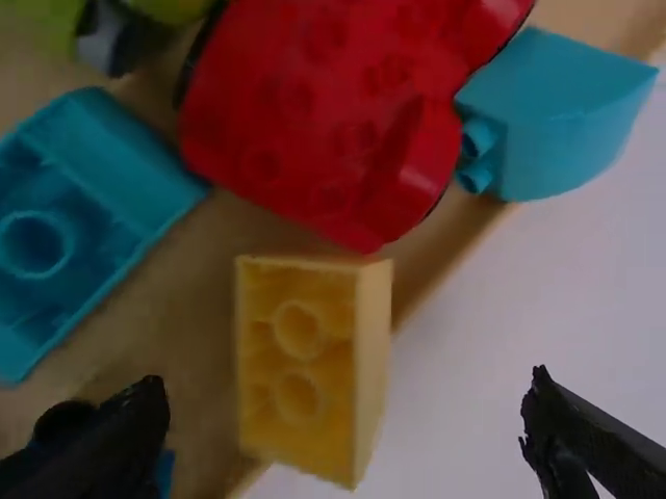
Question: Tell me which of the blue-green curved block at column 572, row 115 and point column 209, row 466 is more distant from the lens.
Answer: It would be point column 209, row 466.

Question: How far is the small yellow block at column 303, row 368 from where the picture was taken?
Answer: It's roughly 89 millimeters from the lens.

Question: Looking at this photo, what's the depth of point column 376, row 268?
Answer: Around 89 millimeters.

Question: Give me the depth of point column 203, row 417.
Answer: 110 millimeters or so.

